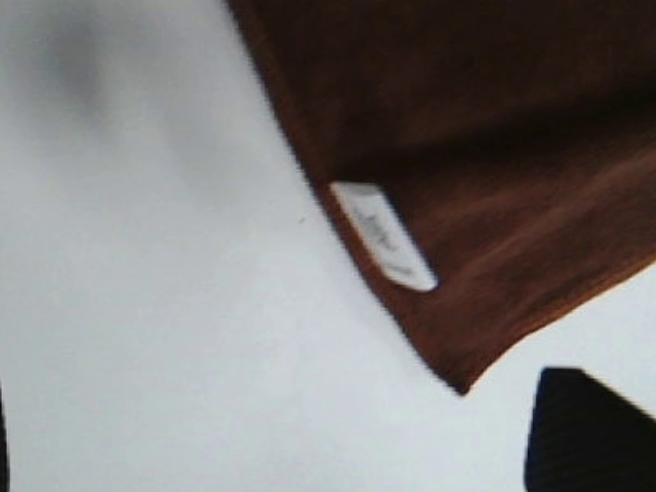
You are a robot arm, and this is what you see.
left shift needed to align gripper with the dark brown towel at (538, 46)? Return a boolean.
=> False
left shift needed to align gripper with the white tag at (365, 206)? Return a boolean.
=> False
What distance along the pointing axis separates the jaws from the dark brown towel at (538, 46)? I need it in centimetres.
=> 9.5 centimetres in the pointing direction.
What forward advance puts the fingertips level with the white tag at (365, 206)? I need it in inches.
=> That'd be 3.6 inches.
